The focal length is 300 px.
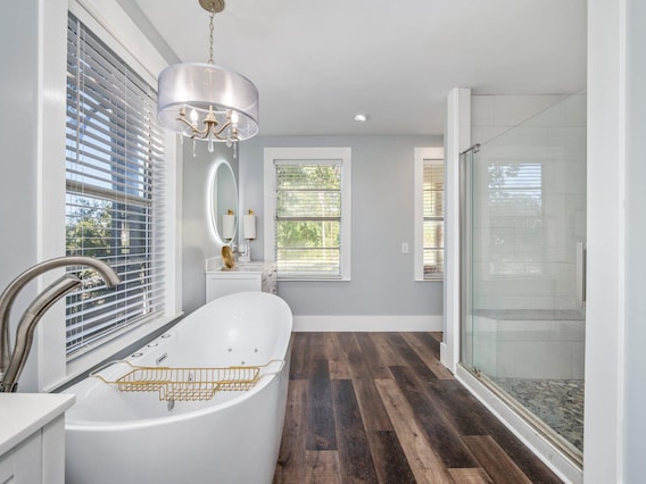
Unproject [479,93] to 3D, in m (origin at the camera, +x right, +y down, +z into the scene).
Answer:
(1.33, -1.27, 2.59)

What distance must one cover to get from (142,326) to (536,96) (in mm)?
3490

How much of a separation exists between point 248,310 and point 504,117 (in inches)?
106

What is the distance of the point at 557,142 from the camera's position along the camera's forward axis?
166cm

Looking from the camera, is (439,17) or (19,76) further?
(439,17)

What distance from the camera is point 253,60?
6.83 feet

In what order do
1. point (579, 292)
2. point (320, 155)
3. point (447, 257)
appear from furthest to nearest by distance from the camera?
point (320, 155)
point (447, 257)
point (579, 292)

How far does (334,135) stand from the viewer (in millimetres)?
3607

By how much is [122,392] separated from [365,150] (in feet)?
10.6

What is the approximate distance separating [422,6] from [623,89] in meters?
1.03

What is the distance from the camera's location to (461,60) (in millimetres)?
2118

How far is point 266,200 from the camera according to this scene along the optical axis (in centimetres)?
367

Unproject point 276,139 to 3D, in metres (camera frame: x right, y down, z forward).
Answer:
(-0.56, -1.24, 3.65)

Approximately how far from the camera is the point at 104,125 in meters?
1.46

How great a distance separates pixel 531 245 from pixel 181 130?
207 centimetres

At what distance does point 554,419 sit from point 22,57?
2.69 metres

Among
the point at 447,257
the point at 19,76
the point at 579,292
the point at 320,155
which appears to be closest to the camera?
the point at 19,76

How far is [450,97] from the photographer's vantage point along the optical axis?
8.40ft

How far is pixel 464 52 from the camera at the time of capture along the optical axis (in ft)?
6.63

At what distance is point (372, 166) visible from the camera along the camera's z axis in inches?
143

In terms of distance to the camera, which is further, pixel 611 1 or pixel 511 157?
pixel 511 157

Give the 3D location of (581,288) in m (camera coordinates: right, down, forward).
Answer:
(1.27, 0.23, 1.48)

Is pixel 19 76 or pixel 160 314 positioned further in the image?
pixel 160 314
